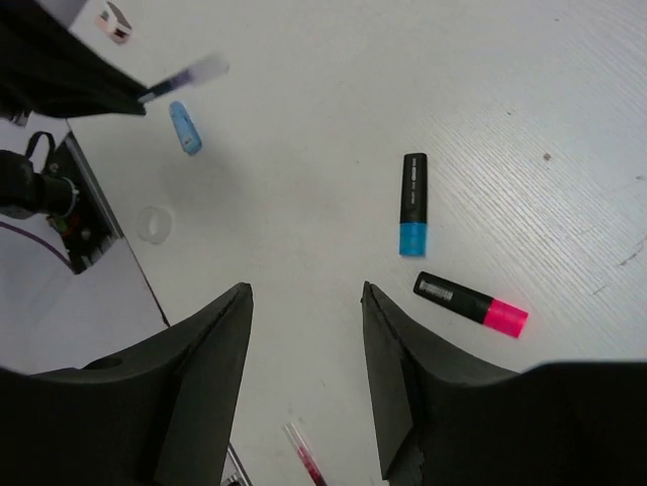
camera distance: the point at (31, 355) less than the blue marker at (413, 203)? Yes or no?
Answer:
No.
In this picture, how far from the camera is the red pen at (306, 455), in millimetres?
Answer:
450
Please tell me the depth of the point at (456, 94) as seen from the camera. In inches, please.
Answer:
15.9
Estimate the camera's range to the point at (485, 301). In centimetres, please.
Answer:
36.7
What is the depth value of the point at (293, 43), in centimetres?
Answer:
49.3
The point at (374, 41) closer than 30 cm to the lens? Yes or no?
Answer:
No.
